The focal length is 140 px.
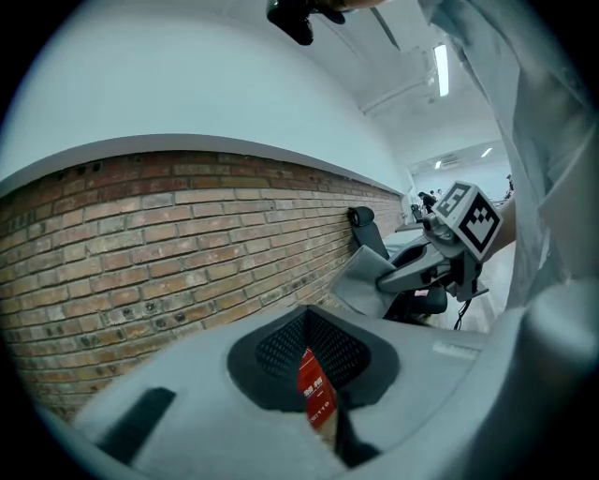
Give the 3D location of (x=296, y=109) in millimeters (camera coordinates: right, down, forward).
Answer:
(-33, -766, 667)

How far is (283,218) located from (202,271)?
0.428 meters

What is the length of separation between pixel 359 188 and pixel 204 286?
58.26 inches

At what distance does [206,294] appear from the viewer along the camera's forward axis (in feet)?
1.424

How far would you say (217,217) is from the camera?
0.500m

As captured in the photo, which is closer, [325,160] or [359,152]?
[325,160]

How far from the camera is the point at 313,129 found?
0.735 meters

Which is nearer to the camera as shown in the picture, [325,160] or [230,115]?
[230,115]

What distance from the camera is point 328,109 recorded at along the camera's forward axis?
0.935 metres

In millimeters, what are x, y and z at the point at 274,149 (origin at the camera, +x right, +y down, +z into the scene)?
(-120, -394, 562)

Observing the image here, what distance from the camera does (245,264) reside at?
550mm

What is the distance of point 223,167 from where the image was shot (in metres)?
0.527

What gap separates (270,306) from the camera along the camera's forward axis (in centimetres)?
59.4

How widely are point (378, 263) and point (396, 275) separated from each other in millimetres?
30

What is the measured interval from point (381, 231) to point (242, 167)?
1.626 metres

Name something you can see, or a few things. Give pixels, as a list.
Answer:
- red box (314, 389)

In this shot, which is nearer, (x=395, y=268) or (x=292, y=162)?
(x=395, y=268)

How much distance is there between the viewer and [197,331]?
1.261 ft
